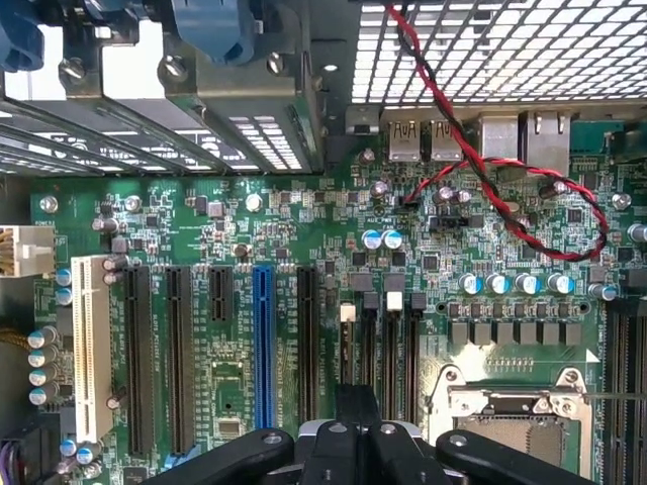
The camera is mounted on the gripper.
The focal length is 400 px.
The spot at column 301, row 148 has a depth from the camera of 13.1 cm.
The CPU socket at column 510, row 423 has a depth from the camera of 18.8 cm.
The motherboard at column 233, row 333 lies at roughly 19.3 cm from the camera.
